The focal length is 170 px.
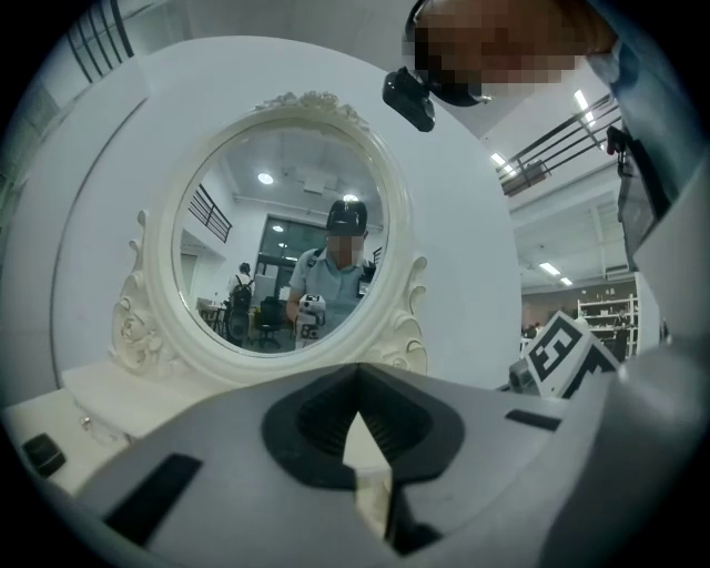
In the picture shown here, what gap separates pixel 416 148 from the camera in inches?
15.91

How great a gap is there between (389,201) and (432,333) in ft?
0.989

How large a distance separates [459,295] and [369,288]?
244mm

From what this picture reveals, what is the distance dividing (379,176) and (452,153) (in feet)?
1.238

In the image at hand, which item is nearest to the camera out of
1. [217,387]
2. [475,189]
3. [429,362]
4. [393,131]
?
[217,387]

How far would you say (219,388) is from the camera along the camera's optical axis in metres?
0.205

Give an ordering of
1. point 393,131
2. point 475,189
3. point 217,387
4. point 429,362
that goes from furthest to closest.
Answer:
point 475,189, point 393,131, point 429,362, point 217,387

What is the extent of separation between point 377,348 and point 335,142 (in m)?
0.487

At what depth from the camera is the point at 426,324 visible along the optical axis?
33.1 cm

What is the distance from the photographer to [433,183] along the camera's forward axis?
1.302ft

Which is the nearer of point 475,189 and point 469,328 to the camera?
point 469,328

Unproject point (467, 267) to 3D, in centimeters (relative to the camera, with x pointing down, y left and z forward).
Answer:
(-3.9, -29.7, 39.6)

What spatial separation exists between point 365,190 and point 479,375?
1.910ft

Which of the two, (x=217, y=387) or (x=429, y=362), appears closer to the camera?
(x=217, y=387)

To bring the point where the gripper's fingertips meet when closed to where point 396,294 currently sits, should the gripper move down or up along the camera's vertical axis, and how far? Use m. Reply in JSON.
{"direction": "up", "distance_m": 0.032}

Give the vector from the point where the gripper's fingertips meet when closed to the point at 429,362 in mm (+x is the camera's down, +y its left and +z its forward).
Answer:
(119, -151, 214)

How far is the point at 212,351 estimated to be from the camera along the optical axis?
207 millimetres

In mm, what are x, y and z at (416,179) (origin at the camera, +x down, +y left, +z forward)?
(-268, -157, 379)

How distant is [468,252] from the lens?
0.405 metres

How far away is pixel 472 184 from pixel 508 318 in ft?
1.583

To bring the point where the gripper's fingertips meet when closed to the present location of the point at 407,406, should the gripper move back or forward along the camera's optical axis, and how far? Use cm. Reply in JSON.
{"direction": "back", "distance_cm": 4.9}

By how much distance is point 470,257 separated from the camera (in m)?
0.406

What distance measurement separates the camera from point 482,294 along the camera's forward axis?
40.5cm

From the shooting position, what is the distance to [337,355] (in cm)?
25.4

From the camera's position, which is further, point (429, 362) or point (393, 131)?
point (393, 131)

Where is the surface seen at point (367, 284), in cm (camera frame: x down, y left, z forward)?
(0.4, -2.2, 31.5)

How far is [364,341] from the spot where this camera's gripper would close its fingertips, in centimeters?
16.8
